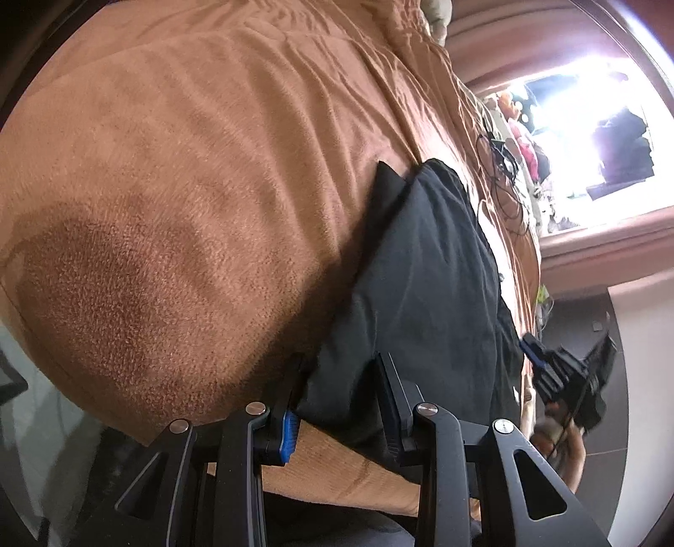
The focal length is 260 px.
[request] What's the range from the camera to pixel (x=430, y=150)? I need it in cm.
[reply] 38.0 centimeters
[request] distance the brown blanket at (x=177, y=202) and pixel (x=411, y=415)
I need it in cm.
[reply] 13.3 centimeters
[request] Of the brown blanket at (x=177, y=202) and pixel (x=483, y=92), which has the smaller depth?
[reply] The brown blanket at (x=177, y=202)
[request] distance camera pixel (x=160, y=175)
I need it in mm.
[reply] 95 millimeters
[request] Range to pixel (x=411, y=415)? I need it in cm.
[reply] 7.8 centimeters
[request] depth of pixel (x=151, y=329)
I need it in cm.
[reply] 8.9 centimeters
